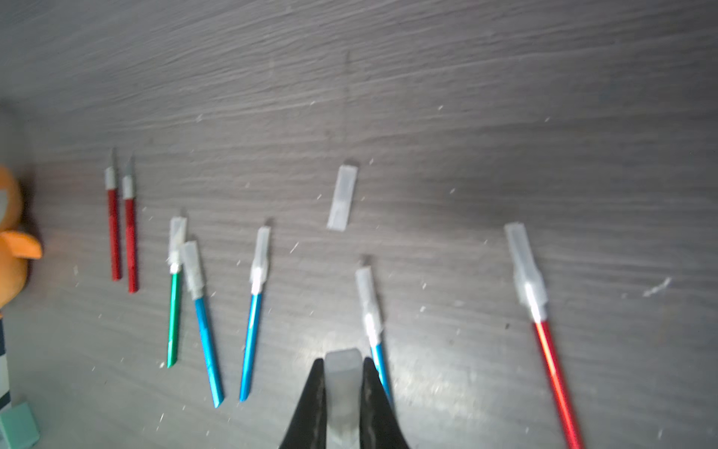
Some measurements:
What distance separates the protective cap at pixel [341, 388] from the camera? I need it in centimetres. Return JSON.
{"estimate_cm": 7.9}
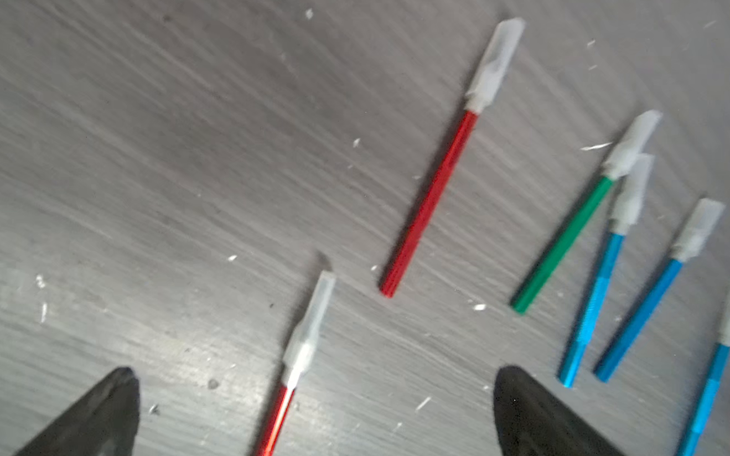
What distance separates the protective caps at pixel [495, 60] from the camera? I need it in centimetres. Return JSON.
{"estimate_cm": 18.8}
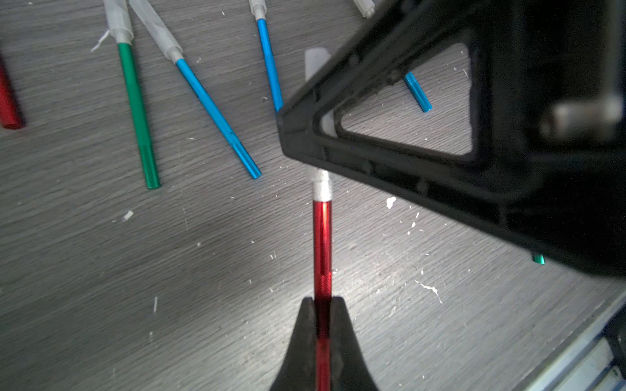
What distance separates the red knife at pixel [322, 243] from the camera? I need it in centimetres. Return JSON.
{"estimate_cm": 8.2}
